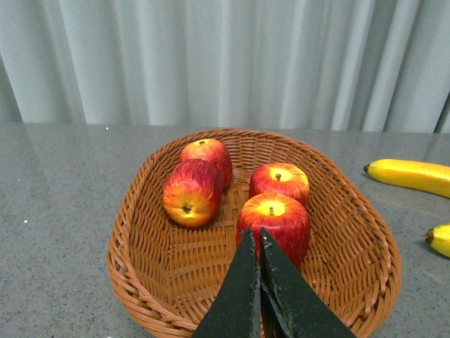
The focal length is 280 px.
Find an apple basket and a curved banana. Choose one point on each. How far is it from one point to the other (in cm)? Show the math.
Apple basket: pixel (167, 269), depth ≈ 26.5 cm
Curved banana: pixel (430, 177), depth ≈ 40.5 cm
Gap in the image plane ≈ 36.4 cm
Depth gap = 40.5 − 26.5 = 14.0 cm
Distance = √(gap in the image plane² + depth gap²) = √(36.4² + 14.0²) = 39.0 cm
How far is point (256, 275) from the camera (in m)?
0.077
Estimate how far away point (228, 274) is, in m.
0.074
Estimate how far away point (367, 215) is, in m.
0.254
